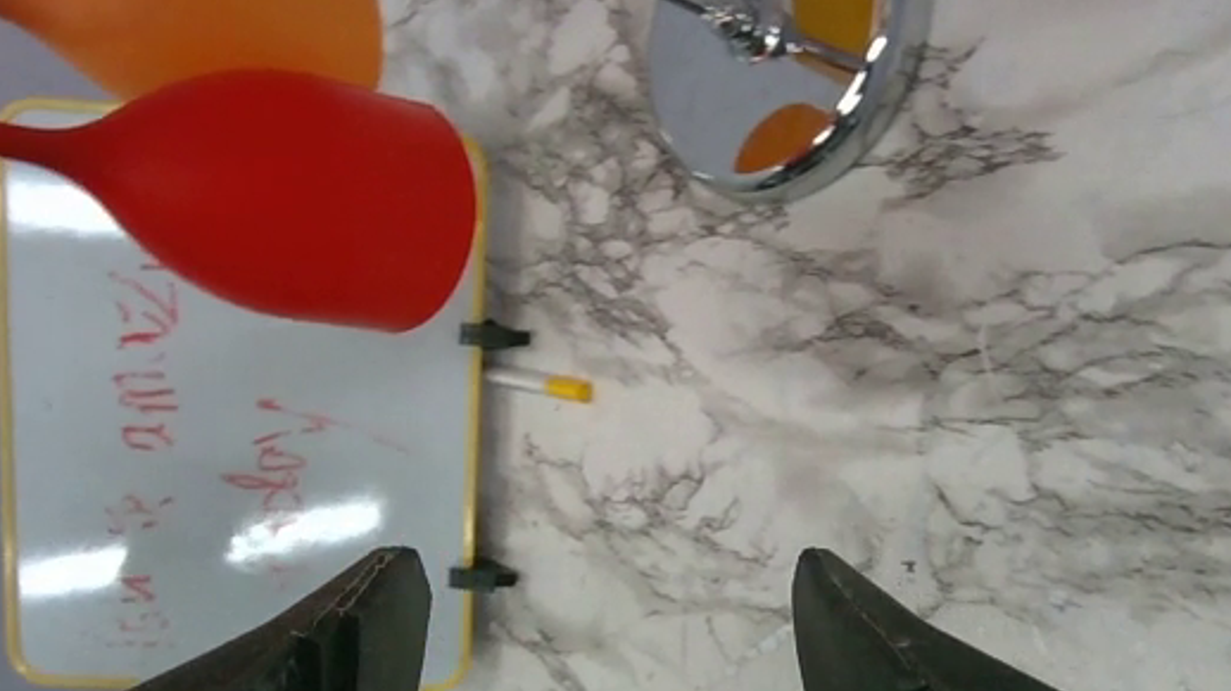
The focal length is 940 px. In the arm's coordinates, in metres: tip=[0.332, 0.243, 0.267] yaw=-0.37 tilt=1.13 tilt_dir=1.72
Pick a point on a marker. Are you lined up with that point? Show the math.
Marker: at (564, 388)
Spot straight below the gripper: (1156, 510)
Offset right in the picture ≈ -0.309 m
Offset up in the picture ≈ 0.067 m
Picture right, in the arm's axes = (cos(yaw), sin(yaw)) = (cos(-0.37), sin(-0.37)) = (0.932, -0.362)
Picture up, in the arm's axes = (-sin(yaw), cos(yaw)) = (0.362, 0.932)
Move = offset right × picture right + offset up × picture up = -0.309 × (0.932, -0.362) + 0.067 × (0.362, 0.932) = (-0.264, 0.174) m
New position = tip + move = (0.332, 0.243) + (-0.264, 0.174) = (0.068, 0.417) m
Distance to move = √((-0.264)² + 0.174²) = 0.316 m
Lined up (within 0.02 m)? 0.316 ≥ 0.02, so no
